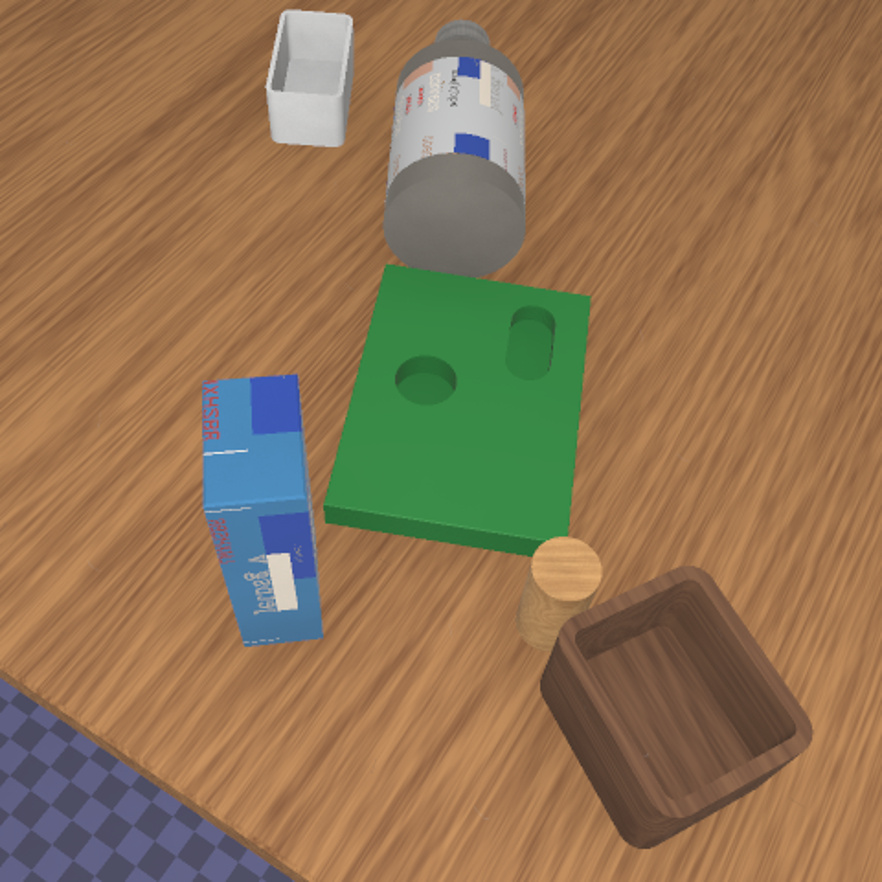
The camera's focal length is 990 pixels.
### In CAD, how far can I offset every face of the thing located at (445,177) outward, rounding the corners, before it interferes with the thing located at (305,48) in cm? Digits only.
2.7

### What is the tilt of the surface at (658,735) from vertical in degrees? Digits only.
90

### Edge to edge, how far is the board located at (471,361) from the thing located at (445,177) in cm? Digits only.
0.7

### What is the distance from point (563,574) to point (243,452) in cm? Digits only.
12.3

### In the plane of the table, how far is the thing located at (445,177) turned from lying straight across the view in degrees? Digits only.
88

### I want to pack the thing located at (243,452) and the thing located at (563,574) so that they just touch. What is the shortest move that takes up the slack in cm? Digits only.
7.5

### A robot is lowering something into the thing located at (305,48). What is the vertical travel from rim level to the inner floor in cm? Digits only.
2.9

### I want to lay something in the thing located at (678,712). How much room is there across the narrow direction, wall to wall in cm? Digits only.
5.2

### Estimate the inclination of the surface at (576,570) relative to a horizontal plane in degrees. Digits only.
0

